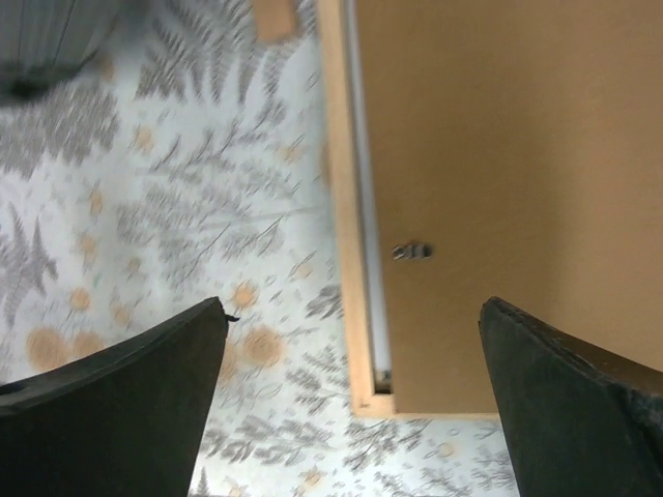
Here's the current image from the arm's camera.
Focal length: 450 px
Tell me how far into the scene pixel (240, 83) sits, measured from the camera. Reply in plain English.
Answer: Close to 29.8 cm.
What's the spatial distance between pixel (240, 83) and pixel (156, 135)? Reply in plain English.
Answer: Just about 7.2 cm.
Which is nearer to us in this shot, pixel (271, 384) or pixel (583, 447)? Reply in plain English.
Answer: Pixel (583, 447), it seems.
Looking at this photo, what's the depth of pixel (419, 357)? Reply in plain English.
Answer: Roughly 25.9 cm from the viewpoint.
Depth estimate for pixel (156, 135), please. Reply in plain English.
Answer: About 31.9 cm from the camera.
quick q: pixel (559, 214) under 30 cm from the cam? Reply YES or NO.
Answer: YES.
depth from camera for pixel (356, 142)
Reply in plain English.
Answer: Roughly 26.7 cm from the viewpoint.
